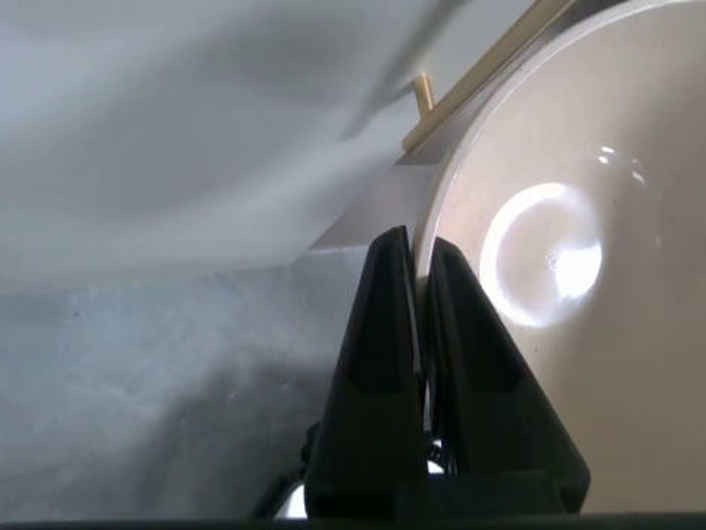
The z-distance from the camera to the spot at pixel (662,25) is 13 cm.
The spot at pixel (180,330) and the spot at pixel (474,224) sit about 64 cm from each other.
The distance from the camera to the spot at pixel (180,330) is 71 cm.
Seen from the camera, the spot at pixel (703,405) lies at a depth of 16 cm.
In terms of distance to the camera, between the spot at pixel (605,200) and the spot at pixel (250,496) the larger belongs to the spot at pixel (250,496).
Looking through the camera, the spot at pixel (474,224) is about 16 cm away.
Relative to the camera, the spot at pixel (227,287) sits at a depth of 74 cm.
